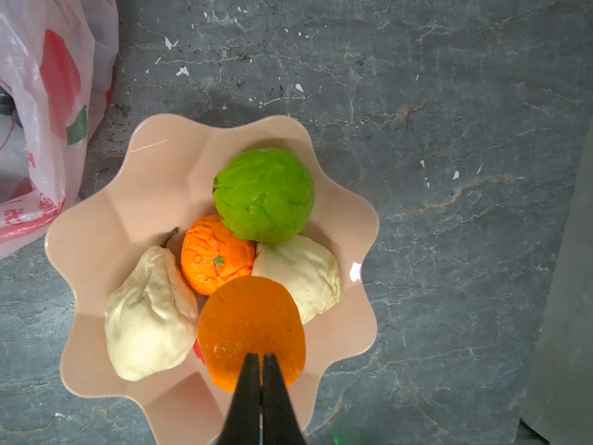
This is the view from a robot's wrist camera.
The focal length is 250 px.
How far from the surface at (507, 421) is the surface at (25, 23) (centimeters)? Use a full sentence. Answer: The surface at (507, 421) lies at a distance from the surface at (25, 23) of about 61.1 centimeters.
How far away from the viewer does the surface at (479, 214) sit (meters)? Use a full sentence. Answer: Seen from the camera, the surface at (479, 214) lies at a depth of 0.339 meters.
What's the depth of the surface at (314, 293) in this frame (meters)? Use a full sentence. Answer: The depth of the surface at (314, 293) is 0.191 meters.
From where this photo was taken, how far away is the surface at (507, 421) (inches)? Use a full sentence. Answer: The depth of the surface at (507, 421) is 15.3 inches.
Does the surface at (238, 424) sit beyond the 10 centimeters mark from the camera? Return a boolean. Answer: false
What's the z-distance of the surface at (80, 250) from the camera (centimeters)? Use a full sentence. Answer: From where the picture was taken, the surface at (80, 250) is about 15.7 centimeters away.
